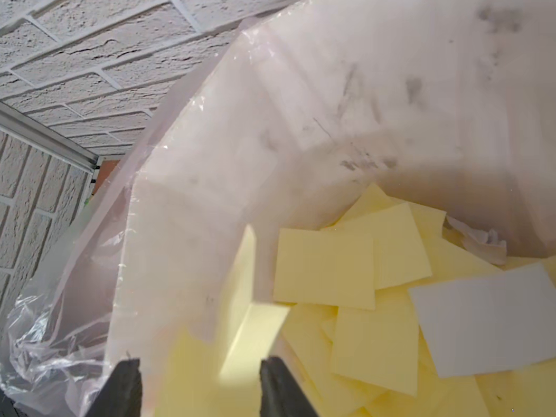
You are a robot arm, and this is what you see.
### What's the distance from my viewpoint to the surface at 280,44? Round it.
~18 centimeters

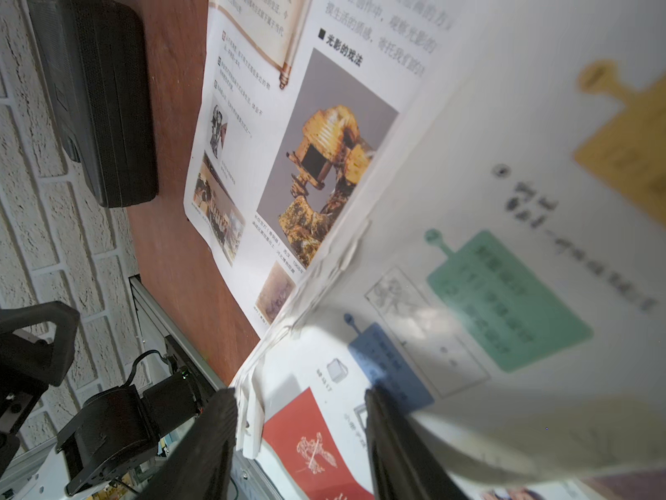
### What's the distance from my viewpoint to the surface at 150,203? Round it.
~36 centimeters

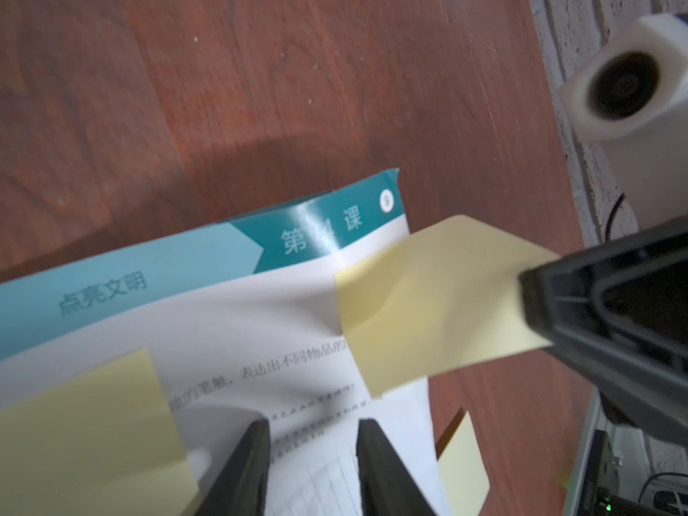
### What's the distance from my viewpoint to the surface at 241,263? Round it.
~9 centimeters

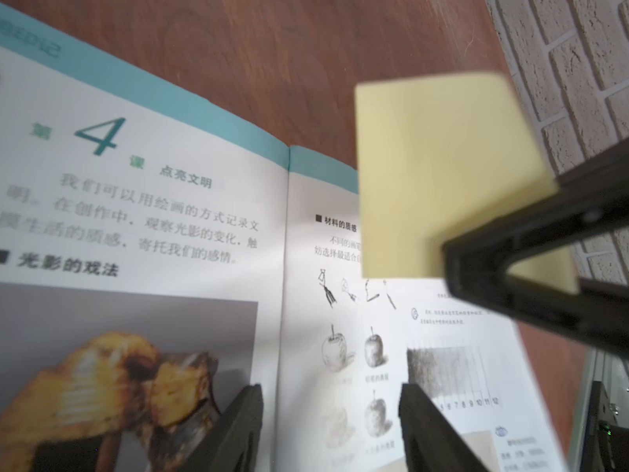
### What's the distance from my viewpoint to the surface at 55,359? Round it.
~8 centimeters

